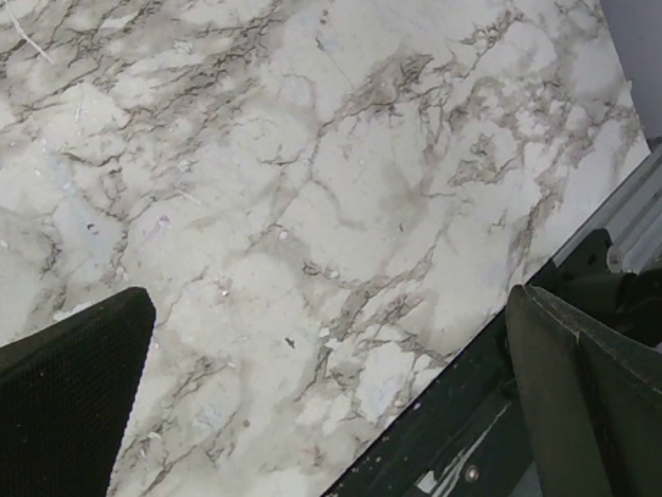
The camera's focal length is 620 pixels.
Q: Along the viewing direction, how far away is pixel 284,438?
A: 377 mm, roughly.
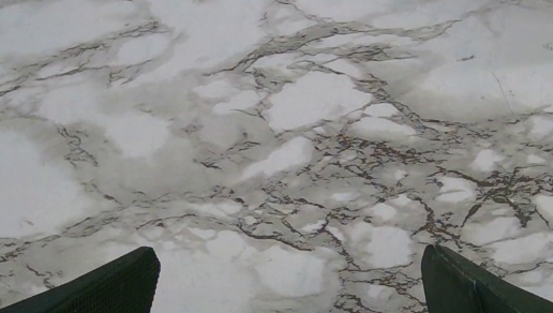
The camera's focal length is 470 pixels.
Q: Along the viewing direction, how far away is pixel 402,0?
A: 305 mm, roughly.
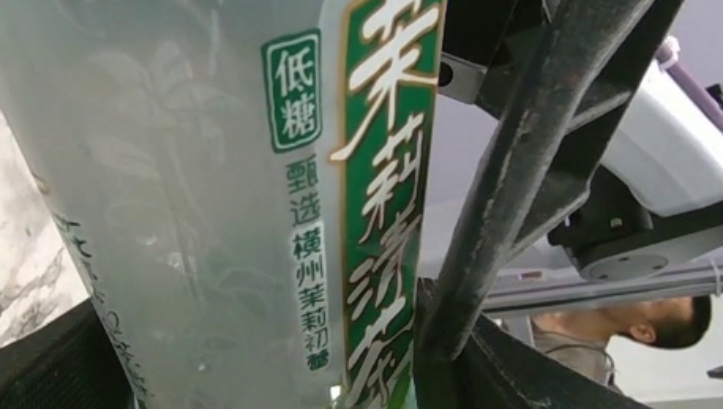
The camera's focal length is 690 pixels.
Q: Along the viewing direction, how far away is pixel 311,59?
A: 69 mm, roughly.
